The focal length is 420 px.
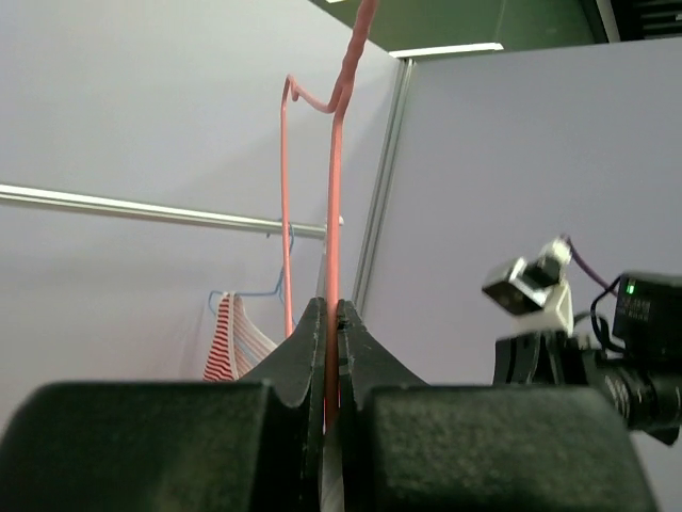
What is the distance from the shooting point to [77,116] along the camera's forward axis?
55.6 cm

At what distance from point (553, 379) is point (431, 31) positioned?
10.167ft

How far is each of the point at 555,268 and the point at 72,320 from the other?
631 millimetres

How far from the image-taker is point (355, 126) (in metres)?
0.958

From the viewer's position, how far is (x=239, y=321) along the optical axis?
0.669m

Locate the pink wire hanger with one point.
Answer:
[333, 213]

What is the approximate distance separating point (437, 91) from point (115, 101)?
715 mm

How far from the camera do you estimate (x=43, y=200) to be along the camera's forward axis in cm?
37.1

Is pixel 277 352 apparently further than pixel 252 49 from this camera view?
No

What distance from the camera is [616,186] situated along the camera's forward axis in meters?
0.758

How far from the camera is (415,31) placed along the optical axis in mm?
2818

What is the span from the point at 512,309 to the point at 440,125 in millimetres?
753

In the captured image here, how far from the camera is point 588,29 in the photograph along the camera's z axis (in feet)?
11.901

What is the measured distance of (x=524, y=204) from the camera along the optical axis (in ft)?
2.834

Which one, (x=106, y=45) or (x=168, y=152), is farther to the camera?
(x=168, y=152)

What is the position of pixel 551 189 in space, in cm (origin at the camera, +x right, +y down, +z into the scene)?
(42.2, -14.2, 83.3)

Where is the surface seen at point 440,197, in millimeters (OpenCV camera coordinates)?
(233, -147, 985)

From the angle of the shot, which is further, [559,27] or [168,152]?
[559,27]
